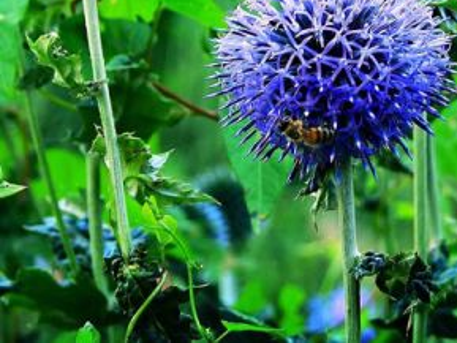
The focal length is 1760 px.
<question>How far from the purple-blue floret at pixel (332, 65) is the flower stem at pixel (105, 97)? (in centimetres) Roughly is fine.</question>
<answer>6 cm</answer>
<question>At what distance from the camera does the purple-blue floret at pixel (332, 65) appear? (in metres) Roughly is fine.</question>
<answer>0.41 m</answer>
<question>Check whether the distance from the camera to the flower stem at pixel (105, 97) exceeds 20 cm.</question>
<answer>yes</answer>
